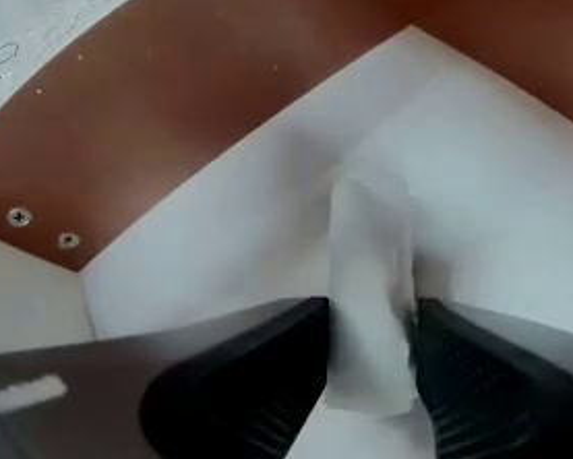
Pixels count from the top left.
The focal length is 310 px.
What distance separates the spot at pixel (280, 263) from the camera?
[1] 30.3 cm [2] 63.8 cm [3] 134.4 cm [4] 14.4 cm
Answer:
[4] 14.4 cm
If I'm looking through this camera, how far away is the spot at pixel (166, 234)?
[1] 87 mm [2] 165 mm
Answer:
[2] 165 mm
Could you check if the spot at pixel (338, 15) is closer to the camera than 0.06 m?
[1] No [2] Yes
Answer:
[1] No
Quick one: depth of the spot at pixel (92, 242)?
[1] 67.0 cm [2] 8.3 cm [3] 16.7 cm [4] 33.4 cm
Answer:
[3] 16.7 cm
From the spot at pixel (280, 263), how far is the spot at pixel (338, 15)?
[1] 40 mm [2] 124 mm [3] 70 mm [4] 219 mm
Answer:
[2] 124 mm
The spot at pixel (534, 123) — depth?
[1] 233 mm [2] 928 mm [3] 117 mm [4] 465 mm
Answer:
[3] 117 mm
